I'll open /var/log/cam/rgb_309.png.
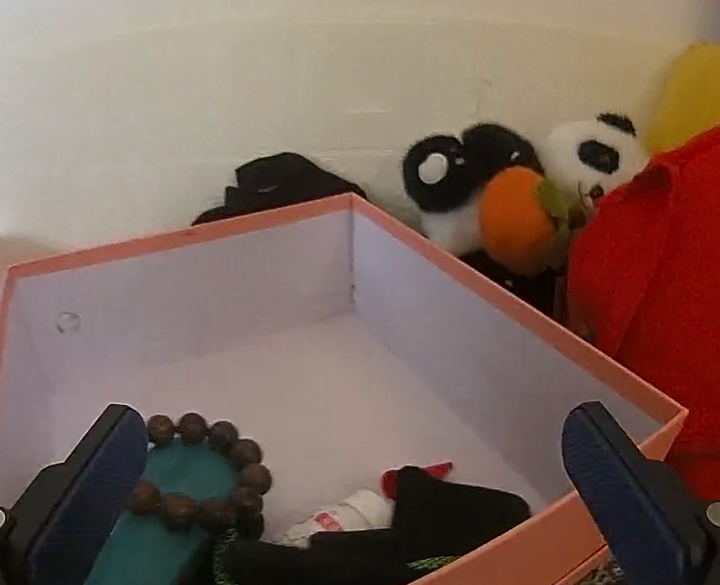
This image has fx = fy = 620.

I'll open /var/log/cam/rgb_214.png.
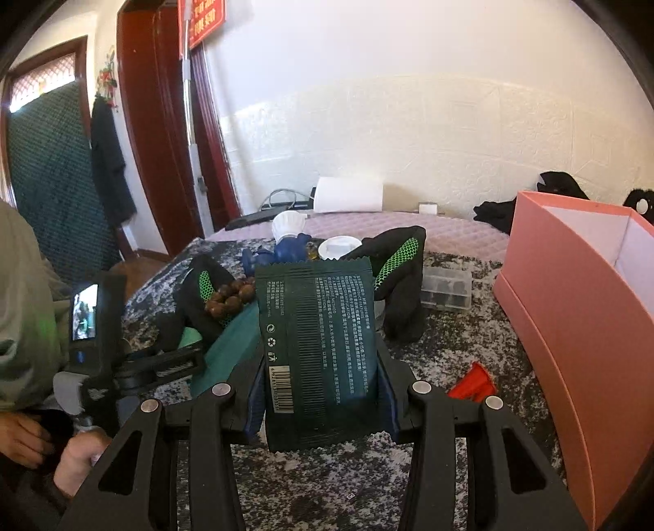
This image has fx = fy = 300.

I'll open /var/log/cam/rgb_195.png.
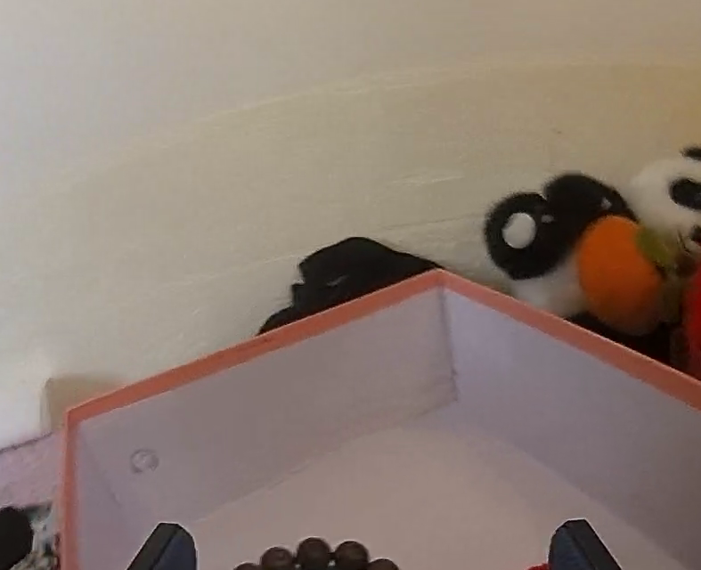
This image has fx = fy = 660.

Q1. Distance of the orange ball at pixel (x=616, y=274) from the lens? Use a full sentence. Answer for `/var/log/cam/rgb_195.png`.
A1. The depth of the orange ball at pixel (x=616, y=274) is 0.405 m.

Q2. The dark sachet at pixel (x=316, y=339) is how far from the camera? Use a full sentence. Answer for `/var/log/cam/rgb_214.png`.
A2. The dark sachet at pixel (x=316, y=339) appears at a camera distance of 0.080 m.

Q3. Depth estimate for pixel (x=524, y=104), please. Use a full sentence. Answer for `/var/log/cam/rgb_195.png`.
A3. The image puts pixel (x=524, y=104) at a depth of 0.580 m.

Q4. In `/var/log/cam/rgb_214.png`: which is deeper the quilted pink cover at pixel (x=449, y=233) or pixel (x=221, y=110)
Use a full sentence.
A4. Given the quilted pink cover at pixel (x=449, y=233) and pixel (x=221, y=110), the farther one from the lens is pixel (x=221, y=110).

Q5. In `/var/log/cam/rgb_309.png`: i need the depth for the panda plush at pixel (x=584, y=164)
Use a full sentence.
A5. The panda plush at pixel (x=584, y=164) lies at roughly 0.491 m from the camera.

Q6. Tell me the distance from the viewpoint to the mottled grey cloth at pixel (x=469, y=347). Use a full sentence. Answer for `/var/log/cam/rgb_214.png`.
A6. The image puts the mottled grey cloth at pixel (x=469, y=347) at a depth of 0.206 m.

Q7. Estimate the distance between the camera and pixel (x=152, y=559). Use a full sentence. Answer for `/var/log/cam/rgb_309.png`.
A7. Relative to the camera, pixel (x=152, y=559) sits at a depth of 0.212 m.

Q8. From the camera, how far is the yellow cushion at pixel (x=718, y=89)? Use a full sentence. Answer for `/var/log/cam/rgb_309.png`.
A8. Measured from the camera, the yellow cushion at pixel (x=718, y=89) is 0.492 m away.

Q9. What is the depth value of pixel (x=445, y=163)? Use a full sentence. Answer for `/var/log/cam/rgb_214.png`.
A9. The camera's distance to pixel (x=445, y=163) comes out to 0.469 m.

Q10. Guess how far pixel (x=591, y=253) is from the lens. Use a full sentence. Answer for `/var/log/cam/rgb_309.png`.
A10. The distance from the camera to pixel (x=591, y=253) is 0.353 m.

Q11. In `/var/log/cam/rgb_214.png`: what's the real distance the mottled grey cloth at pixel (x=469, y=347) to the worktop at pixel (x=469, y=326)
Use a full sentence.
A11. The estimated distance from the worktop at pixel (x=469, y=326) to the mottled grey cloth at pixel (x=469, y=347) is 0.029 m.

